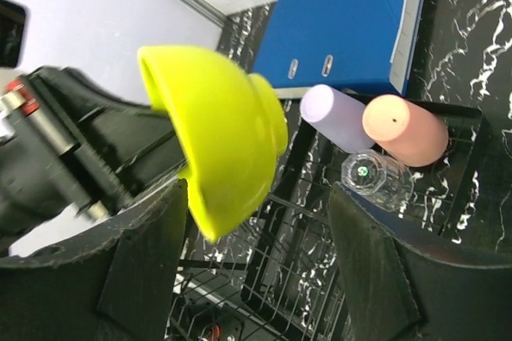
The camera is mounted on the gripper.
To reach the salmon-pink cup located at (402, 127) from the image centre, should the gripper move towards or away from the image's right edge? Towards.
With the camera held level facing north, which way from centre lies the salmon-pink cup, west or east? East.
